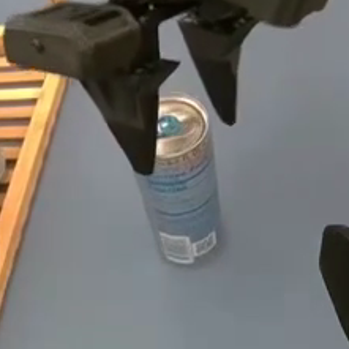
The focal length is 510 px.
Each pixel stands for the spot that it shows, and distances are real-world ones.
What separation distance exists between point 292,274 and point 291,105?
165mm

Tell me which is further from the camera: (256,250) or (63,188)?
(63,188)

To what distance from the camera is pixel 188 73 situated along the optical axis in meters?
0.51

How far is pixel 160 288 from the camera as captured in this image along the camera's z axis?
0.38 m

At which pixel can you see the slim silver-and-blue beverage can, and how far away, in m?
[178, 180], 0.305 m

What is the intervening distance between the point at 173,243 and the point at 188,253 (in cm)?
1.7

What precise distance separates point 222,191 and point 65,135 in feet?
0.52

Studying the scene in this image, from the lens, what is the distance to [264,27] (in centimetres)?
54.1

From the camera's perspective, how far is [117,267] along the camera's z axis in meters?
0.39

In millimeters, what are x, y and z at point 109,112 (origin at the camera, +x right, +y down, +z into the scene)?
(-33, -31, 256)

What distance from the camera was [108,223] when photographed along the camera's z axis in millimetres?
413

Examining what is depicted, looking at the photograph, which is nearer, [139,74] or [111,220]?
[139,74]

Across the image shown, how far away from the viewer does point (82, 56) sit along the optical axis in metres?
0.20

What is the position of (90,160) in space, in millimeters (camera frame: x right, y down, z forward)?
(-76, -13, 454)

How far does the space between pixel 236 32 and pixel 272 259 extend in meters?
0.18

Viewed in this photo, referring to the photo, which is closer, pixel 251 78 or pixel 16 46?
pixel 16 46

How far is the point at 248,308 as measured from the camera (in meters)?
0.36

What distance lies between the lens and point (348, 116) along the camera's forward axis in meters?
0.46
